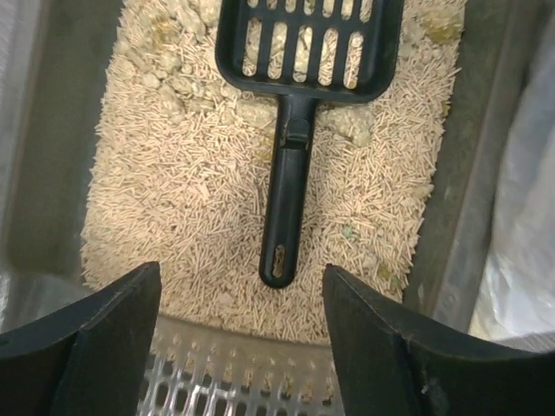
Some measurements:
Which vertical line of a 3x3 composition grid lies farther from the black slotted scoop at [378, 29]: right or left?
left
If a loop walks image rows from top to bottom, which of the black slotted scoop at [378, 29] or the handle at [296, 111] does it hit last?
the handle
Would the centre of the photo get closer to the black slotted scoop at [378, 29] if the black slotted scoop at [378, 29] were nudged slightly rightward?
no
